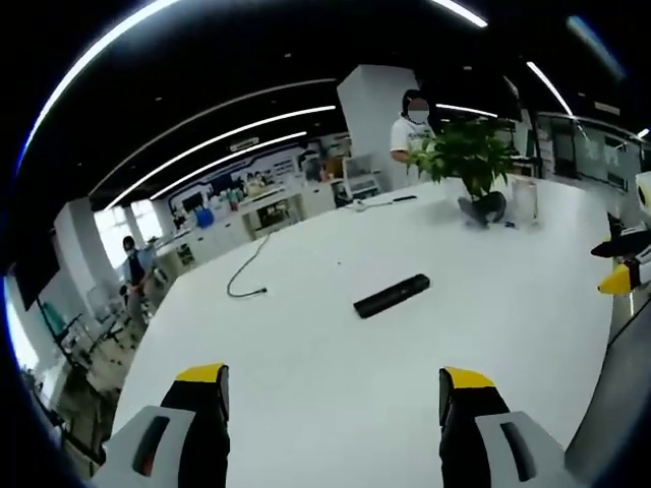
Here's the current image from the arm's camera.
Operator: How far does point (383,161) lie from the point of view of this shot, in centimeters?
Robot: 273.3 centimeters.
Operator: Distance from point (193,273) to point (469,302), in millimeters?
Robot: 1037 millimeters.
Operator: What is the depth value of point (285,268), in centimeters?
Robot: 62.1 centimeters.
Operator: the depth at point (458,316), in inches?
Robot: 11.7 inches.
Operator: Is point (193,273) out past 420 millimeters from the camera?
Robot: Yes.
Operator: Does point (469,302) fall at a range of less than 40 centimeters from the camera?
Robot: Yes.
